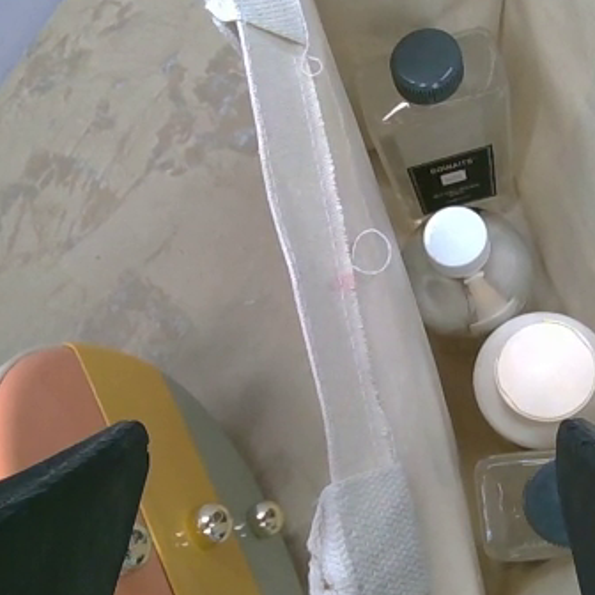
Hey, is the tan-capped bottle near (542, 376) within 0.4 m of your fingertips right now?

Yes.

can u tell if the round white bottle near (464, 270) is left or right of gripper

right

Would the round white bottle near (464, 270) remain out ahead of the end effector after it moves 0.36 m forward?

No.

